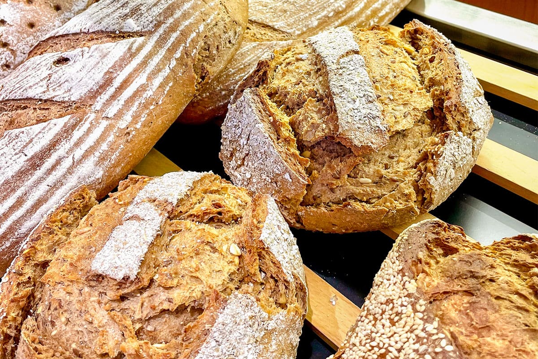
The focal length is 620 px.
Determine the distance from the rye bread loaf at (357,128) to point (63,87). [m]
0.232 m.
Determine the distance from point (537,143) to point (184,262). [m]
0.324 m.
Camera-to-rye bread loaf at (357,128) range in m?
0.437 m.
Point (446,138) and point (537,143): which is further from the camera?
Point (537,143).
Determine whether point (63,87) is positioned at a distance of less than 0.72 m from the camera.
Yes.
